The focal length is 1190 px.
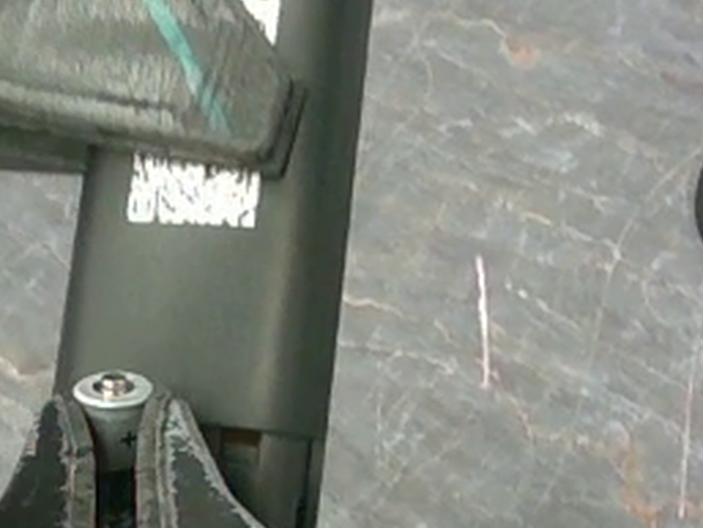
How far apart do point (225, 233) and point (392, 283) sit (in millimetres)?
386

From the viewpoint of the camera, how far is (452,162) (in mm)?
585

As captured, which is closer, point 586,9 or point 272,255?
point 272,255

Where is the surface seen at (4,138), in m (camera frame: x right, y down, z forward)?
(-0.056, -0.020, 0.185)

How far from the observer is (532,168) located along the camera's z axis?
1.898 ft

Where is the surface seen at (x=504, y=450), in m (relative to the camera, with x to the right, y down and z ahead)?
(0.058, 0.074, 0.484)

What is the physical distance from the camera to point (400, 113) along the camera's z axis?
24.07 inches

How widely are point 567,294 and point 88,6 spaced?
0.39 meters

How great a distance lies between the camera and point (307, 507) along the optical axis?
15.4 centimetres

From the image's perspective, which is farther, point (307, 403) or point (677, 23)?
point (677, 23)

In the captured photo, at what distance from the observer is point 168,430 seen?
12.6 cm

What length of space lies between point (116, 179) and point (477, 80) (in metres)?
0.47

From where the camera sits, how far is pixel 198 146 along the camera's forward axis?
6.14 inches

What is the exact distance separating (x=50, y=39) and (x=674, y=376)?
1.262ft

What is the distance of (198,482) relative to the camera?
110mm

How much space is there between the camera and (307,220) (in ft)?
0.52

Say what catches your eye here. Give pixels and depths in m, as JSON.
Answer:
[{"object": "remote", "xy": [217, 307], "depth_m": 0.156}]
